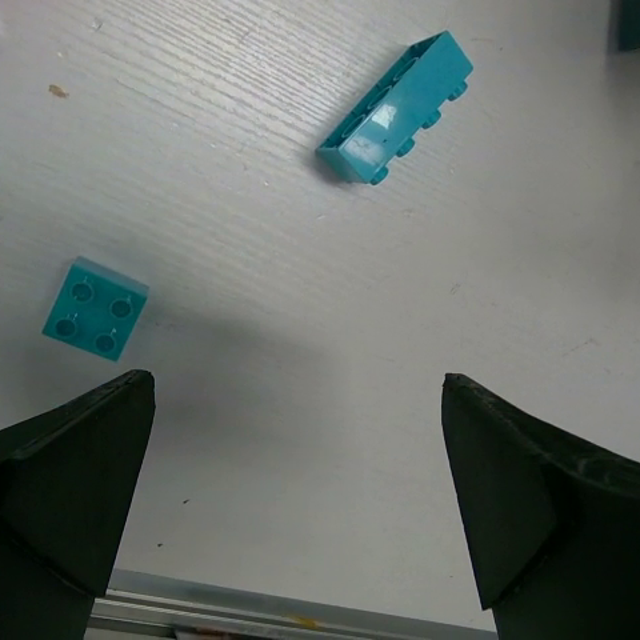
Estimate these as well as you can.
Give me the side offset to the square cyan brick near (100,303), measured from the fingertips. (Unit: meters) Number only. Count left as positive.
0.08
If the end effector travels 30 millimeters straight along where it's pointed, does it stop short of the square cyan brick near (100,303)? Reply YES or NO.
YES
